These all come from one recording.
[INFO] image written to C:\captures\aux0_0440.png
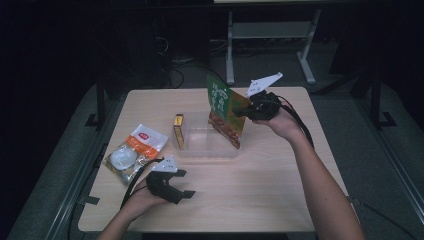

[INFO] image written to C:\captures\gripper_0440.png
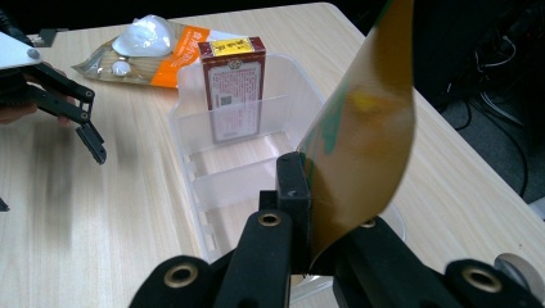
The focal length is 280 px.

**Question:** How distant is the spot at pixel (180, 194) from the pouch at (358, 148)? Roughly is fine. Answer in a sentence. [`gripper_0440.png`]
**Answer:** The 3D distance between the pouch at (358, 148) and the spot at pixel (180, 194) comes to 0.27 m.

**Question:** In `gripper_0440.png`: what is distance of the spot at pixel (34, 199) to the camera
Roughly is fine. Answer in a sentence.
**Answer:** The camera is separated from the spot at pixel (34, 199) by 0.28 m.

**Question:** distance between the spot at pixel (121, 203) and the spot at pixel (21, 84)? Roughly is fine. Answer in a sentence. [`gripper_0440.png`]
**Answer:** The distance separating the spot at pixel (121, 203) and the spot at pixel (21, 84) is roughly 0.14 m.

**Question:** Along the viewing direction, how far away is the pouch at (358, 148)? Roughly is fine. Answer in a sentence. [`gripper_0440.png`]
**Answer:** Relative to the camera, the pouch at (358, 148) sits at a depth of 0.06 m.

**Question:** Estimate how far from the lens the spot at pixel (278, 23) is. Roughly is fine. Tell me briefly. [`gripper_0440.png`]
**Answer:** The depth of the spot at pixel (278, 23) is 0.51 m.

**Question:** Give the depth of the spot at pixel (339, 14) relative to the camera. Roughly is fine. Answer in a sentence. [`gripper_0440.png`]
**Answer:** The camera sees the spot at pixel (339, 14) at a depth of 0.55 m.

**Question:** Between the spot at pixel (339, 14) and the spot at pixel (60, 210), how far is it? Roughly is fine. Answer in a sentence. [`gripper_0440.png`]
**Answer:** The spot at pixel (60, 210) and the spot at pixel (339, 14) are 0.56 m apart.

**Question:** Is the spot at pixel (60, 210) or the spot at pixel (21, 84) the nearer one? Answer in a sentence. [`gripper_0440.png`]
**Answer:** In the comparison between the spot at pixel (60, 210) and the spot at pixel (21, 84), the closer to the camera is the spot at pixel (21, 84).

